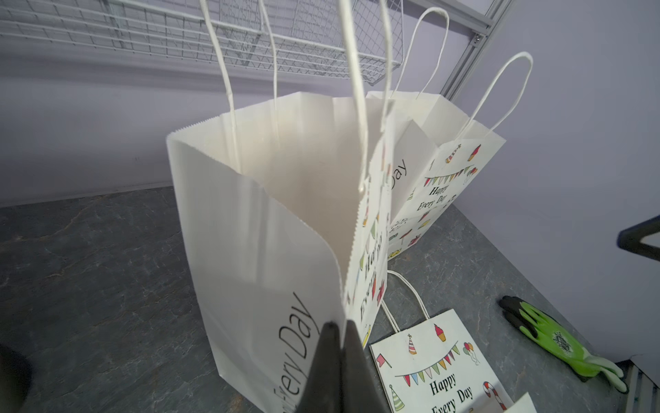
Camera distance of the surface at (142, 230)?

approximately 37 centimeters

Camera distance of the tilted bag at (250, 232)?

approximately 10 centimeters

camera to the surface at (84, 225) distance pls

approximately 35 centimeters

